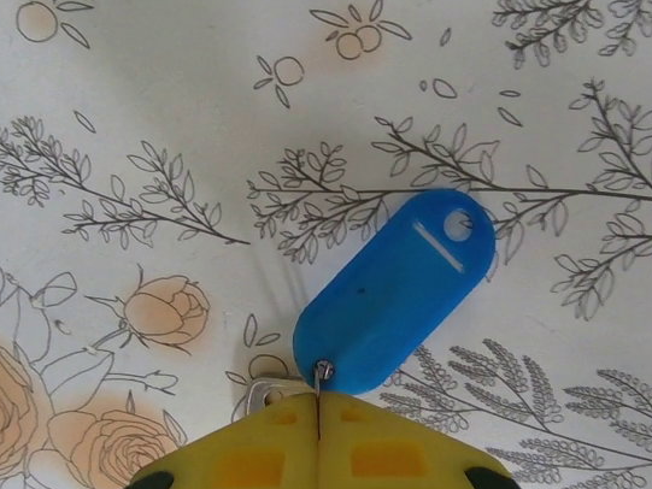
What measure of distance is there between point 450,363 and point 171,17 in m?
0.092

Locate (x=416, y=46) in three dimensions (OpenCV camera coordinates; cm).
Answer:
(1.7, -3.8, 9.1)

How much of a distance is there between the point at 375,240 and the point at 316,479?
0.049 meters

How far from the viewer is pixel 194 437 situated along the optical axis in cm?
10.9

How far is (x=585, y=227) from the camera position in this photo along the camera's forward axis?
3.81 inches

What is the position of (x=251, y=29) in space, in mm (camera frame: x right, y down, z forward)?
(-15, -42, 91)

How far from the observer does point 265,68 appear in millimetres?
92

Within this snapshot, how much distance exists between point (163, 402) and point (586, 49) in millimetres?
116

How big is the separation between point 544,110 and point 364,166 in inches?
1.44

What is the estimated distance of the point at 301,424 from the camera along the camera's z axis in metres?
0.077

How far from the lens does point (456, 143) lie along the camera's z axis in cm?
9.4

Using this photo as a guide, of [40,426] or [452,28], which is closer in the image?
[452,28]

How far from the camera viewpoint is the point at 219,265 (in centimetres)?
10.1

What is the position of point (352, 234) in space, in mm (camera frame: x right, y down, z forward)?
(5, -2, 98)

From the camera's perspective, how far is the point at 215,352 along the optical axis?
10.5 centimetres

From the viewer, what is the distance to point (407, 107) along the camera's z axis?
0.306 ft

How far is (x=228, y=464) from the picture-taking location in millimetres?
70

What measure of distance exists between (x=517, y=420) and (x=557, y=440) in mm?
10

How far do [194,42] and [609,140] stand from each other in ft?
0.276
